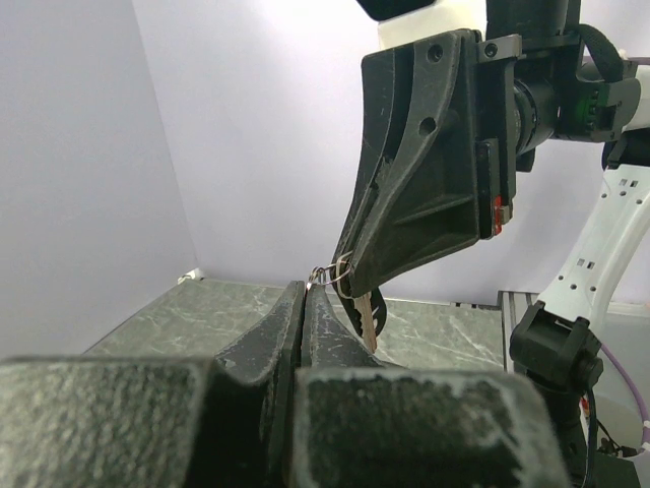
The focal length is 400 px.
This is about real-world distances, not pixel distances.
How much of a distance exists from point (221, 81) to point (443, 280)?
1.932 feet

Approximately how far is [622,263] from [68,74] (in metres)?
0.852

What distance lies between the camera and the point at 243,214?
89.8 cm

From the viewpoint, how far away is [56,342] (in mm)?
692

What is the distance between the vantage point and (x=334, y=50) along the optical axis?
683 mm

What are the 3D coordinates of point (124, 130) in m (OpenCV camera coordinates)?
(-0.395, -0.230, 0.782)

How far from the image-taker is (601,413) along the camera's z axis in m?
0.494

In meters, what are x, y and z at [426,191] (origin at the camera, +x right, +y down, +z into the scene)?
(0.048, -0.026, 0.188)

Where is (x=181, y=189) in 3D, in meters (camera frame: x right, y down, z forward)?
(-0.335, -0.134, 0.930)

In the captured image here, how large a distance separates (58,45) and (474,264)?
821mm

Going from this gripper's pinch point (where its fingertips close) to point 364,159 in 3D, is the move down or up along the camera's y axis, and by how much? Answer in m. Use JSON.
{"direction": "up", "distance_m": 0.062}

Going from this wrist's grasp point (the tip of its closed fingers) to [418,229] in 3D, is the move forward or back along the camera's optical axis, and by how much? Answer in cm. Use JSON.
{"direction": "forward", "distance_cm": 3.9}

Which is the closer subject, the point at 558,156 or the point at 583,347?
the point at 583,347

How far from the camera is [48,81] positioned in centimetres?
64.1

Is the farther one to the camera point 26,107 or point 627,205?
point 26,107

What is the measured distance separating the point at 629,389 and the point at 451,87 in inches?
21.95

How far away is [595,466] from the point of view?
0.432 metres

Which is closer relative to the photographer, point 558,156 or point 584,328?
point 584,328

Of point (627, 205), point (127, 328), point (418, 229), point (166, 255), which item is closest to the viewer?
point (418, 229)

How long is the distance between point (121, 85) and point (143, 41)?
114 mm

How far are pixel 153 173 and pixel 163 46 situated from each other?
0.257 metres

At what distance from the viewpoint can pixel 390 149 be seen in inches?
7.63

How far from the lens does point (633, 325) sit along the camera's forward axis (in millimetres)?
640

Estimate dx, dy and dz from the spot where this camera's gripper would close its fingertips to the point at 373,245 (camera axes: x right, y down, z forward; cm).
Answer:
(2.0, -1.9, 2.6)

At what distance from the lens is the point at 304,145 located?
30.58 inches

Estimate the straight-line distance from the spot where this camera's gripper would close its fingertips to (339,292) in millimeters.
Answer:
25

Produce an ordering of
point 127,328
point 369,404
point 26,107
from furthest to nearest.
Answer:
point 127,328
point 26,107
point 369,404
